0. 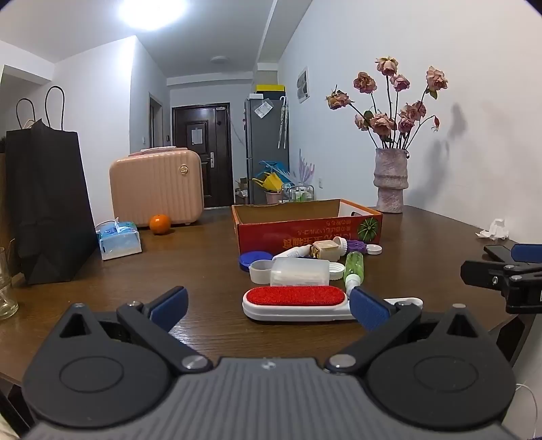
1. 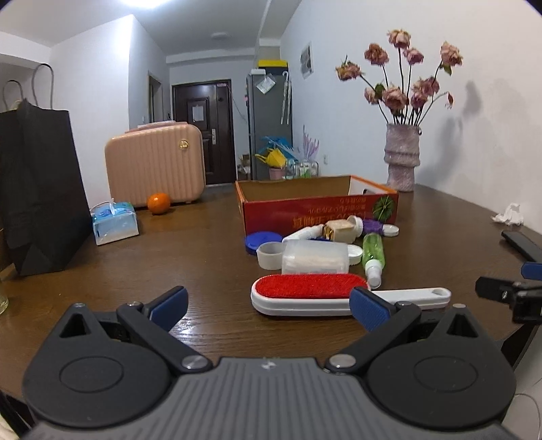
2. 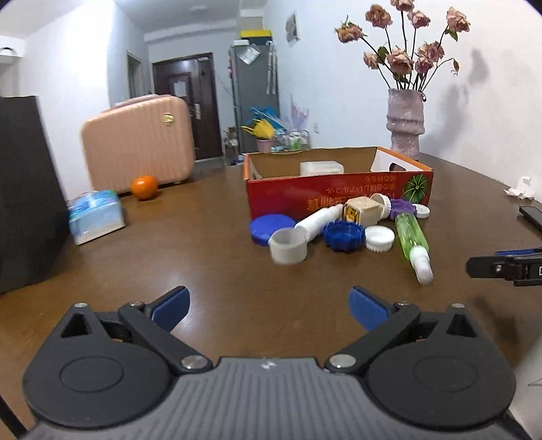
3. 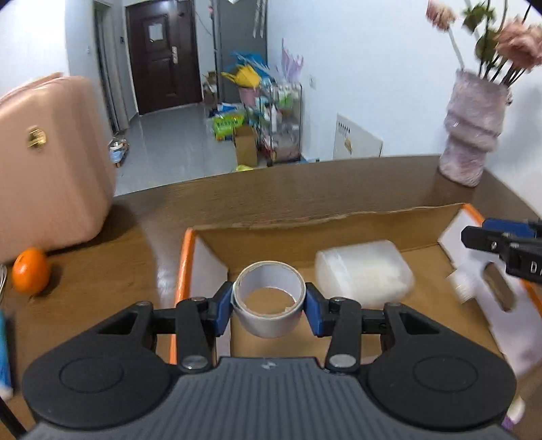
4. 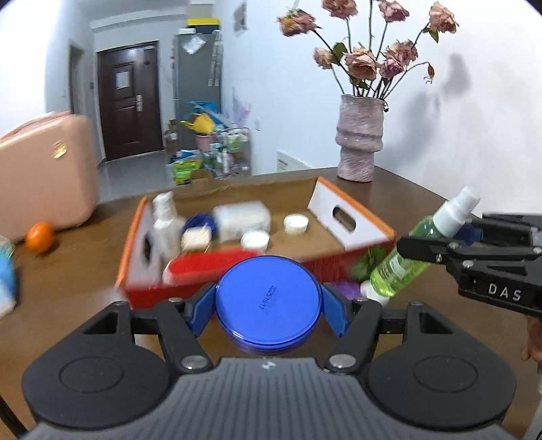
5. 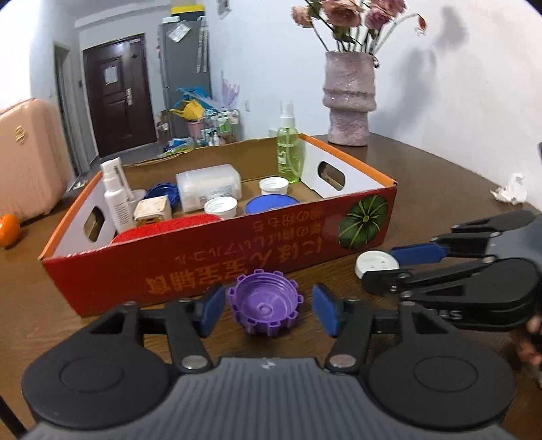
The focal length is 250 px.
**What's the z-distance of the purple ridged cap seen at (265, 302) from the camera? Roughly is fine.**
~0.2 metres

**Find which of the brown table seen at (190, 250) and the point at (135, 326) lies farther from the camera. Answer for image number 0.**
the brown table seen at (190, 250)

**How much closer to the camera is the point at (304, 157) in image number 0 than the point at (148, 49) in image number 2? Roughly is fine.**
0.8 metres

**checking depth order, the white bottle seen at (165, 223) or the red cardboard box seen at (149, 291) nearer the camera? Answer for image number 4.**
the red cardboard box

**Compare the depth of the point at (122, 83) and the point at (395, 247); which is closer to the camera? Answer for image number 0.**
the point at (395, 247)

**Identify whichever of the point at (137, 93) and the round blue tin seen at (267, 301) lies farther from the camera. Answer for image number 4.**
the point at (137, 93)

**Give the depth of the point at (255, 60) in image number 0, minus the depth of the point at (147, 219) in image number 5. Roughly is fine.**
3.3 metres

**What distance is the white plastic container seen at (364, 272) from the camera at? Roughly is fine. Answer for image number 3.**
~0.2 metres

